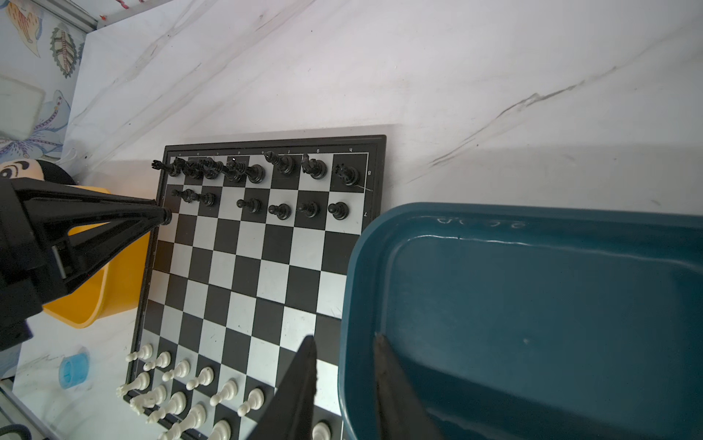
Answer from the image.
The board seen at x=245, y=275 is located 20.0 cm from the end effector's fingertips.
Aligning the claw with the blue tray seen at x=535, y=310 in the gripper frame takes 14.4 cm right and 5.6 cm down.
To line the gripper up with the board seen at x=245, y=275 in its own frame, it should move 10.2 cm left and 9.2 cm down.
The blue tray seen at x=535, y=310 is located 16.8 cm from the end effector's fingertips.
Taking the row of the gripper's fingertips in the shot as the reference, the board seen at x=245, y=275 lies above it.
